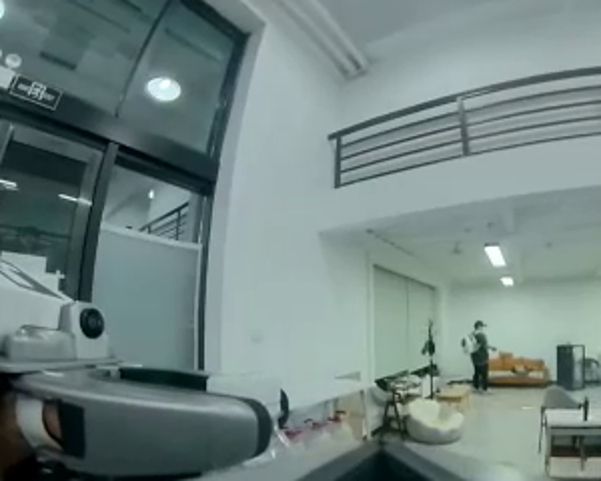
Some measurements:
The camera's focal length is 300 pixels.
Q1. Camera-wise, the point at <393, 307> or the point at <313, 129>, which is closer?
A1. the point at <313, 129>

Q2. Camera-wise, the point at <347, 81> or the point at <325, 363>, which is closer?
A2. the point at <325, 363>

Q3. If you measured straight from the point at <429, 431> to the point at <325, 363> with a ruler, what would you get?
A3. 1.88m

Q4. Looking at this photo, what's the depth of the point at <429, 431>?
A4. 3.47m

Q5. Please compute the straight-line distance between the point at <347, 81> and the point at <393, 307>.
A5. 4.10m

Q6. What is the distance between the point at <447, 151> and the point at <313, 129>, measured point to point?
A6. 1.84m

